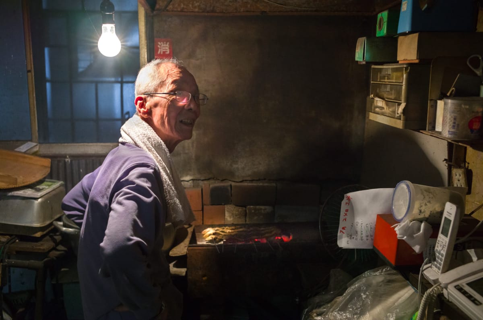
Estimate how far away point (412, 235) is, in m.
1.855
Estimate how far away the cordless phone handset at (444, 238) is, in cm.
168.9
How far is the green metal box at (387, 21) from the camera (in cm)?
243.0
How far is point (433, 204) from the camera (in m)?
1.945
